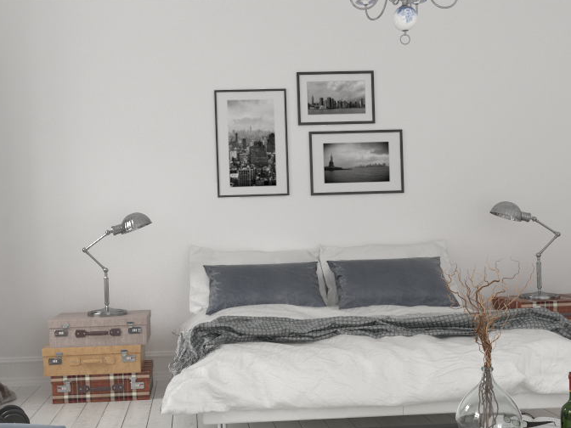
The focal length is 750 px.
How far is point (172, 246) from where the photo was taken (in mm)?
5650

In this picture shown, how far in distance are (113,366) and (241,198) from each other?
1.63m

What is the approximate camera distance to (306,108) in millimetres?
5806

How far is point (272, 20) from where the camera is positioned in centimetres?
580

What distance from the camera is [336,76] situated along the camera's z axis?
5843 millimetres

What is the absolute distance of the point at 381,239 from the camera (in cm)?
585

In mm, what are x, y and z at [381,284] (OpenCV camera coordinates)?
(646, 483, 5156)

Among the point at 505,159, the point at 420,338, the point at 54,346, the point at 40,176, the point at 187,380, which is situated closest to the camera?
the point at 187,380

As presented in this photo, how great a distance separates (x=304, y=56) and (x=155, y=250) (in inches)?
73.3

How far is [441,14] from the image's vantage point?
5.97 m

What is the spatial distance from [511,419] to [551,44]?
4.33m

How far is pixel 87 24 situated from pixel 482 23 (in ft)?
9.89

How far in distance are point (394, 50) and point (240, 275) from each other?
217 cm

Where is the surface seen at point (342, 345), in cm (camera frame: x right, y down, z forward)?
(27, 64, 366)

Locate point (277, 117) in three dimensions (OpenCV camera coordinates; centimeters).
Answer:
(-6, -73, 577)

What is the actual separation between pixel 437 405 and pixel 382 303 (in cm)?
163

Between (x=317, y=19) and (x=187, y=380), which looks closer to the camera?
(x=187, y=380)

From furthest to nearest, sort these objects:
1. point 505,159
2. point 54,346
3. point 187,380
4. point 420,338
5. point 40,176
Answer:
point 505,159
point 40,176
point 54,346
point 420,338
point 187,380

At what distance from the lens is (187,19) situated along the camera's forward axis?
572cm

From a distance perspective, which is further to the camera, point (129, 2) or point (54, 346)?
point (129, 2)

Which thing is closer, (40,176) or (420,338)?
(420,338)

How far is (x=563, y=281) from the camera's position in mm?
6023

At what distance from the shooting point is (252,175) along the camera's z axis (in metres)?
5.74
